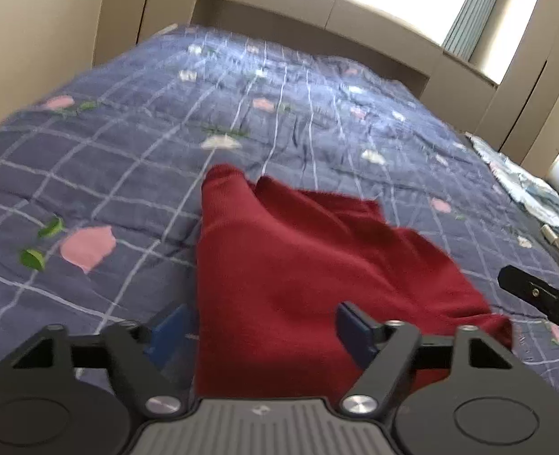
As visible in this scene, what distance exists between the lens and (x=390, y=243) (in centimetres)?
29.9

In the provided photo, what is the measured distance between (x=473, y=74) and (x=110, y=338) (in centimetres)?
219.0

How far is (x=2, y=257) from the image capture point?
0.617ft

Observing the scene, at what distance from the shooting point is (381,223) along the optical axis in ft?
1.02

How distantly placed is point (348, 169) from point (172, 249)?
1.079 feet

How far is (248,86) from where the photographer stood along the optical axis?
0.65m

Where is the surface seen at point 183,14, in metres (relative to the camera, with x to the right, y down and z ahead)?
(-0.497, -1.135, 1.468)

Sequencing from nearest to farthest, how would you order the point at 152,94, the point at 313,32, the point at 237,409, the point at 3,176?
1. the point at 237,409
2. the point at 3,176
3. the point at 152,94
4. the point at 313,32

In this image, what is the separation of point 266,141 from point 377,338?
40.1cm

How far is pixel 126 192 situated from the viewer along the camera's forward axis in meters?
0.29

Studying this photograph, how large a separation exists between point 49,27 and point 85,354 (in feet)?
5.39

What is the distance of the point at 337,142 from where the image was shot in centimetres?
57.2

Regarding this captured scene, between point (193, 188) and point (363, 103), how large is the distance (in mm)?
696

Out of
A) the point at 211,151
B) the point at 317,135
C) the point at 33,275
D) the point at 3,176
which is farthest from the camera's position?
the point at 317,135

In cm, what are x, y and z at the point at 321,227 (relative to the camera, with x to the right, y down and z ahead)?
(3.7, 0.0, 30.0)

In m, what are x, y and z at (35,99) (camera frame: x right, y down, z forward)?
(-1.112, -0.592, 1.152)

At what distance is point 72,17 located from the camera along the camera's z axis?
116.7 centimetres

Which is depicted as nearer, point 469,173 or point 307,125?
point 307,125

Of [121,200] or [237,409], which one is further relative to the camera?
[121,200]

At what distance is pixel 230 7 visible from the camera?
1605mm

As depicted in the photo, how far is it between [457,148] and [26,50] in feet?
5.37

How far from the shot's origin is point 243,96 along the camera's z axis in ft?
1.93
